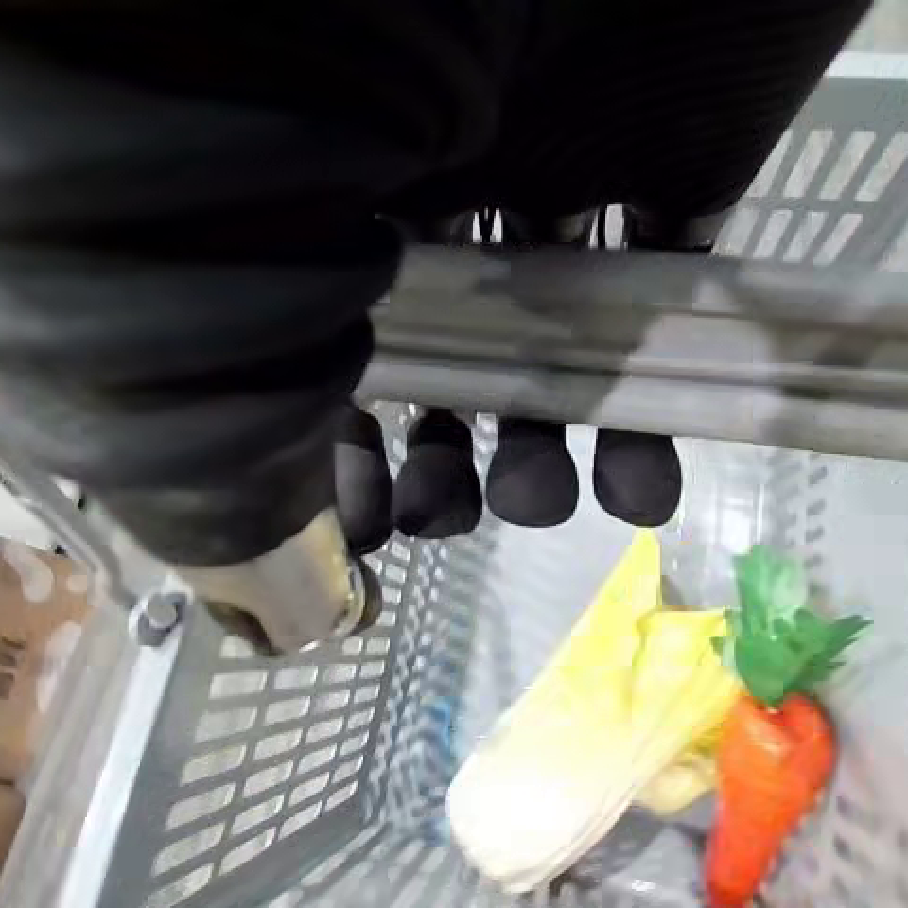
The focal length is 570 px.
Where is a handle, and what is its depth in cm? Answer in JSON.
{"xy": [907, 367], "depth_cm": 8.1}
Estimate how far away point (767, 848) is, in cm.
24.8
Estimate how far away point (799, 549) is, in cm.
29.7
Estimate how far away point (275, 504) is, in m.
0.065
